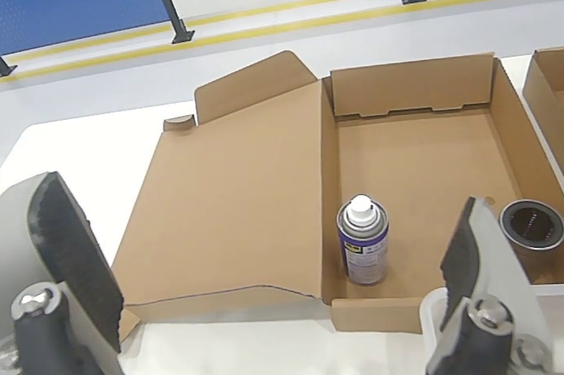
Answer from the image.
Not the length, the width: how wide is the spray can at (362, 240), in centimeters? It measures about 4.0 cm.
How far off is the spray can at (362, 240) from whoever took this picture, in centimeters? Roughly 32.5 cm.
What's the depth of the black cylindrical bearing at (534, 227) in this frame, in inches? Depth: 13.0 in.
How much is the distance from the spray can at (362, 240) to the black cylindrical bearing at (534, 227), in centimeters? About 15.2 cm, straight-line.
